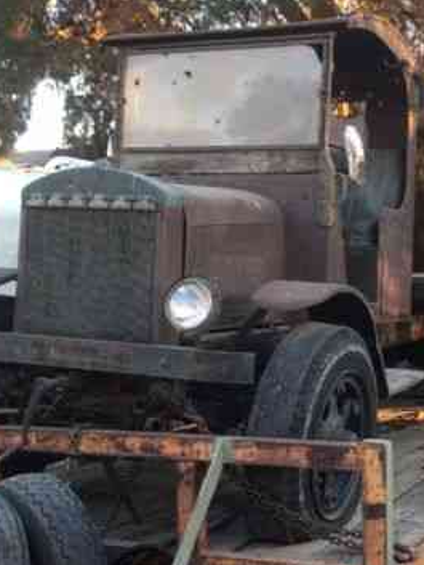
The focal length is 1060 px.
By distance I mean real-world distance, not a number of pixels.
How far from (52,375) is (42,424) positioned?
227 millimetres

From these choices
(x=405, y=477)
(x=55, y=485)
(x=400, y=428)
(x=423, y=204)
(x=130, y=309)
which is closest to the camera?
(x=55, y=485)

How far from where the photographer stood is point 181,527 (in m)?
3.70

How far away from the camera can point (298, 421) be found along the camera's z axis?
398 centimetres

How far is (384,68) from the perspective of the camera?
642 centimetres

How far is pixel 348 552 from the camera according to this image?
12.0ft

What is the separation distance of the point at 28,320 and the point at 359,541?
1835 mm

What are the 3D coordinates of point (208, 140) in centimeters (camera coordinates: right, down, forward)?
(-1, -74, 561)

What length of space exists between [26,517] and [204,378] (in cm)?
97

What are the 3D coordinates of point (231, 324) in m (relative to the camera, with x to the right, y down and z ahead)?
(0.09, 0.19, 4.75)

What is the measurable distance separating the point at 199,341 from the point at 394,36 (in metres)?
2.59

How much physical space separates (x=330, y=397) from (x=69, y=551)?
51.3 inches

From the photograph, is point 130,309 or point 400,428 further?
point 400,428

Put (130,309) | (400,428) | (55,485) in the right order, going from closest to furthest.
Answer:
(55,485)
(130,309)
(400,428)

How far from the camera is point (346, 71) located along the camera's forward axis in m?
6.45

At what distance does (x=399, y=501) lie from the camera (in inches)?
186

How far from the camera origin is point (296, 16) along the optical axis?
11746 mm

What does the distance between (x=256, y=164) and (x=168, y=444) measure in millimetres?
2161

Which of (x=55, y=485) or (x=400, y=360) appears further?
(x=400, y=360)

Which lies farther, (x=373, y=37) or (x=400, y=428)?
(x=400, y=428)

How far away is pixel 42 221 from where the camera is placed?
4717 mm

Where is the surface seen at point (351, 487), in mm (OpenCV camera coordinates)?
(576, 849, 4357)

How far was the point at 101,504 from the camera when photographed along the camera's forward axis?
197 inches
